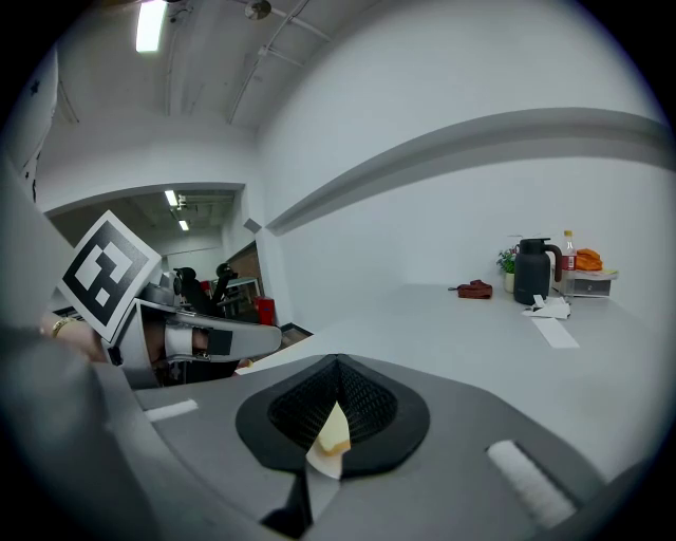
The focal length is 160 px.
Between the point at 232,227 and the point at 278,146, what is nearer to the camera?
the point at 278,146

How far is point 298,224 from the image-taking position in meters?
1.537

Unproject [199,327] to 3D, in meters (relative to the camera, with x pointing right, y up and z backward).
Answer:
(-0.109, -0.044, -0.098)

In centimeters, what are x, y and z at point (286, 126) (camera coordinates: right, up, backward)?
(-50.8, 141.8, -120.0)

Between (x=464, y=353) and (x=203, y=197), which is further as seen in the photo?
(x=203, y=197)

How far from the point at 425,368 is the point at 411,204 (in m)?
0.774

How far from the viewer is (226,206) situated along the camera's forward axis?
381.3 centimetres

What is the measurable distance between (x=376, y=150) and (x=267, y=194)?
1.423m

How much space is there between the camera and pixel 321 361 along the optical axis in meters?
0.100

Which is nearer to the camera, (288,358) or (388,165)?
(288,358)

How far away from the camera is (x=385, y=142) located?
0.650 m

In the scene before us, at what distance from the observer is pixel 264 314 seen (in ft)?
6.026

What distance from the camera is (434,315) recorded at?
1.491ft

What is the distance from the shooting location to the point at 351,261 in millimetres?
1140

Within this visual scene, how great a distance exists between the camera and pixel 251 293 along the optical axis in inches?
129.09

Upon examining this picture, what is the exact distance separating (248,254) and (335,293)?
247.3 cm

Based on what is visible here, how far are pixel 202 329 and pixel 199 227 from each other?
6.566m

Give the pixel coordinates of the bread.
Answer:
[334, 433]
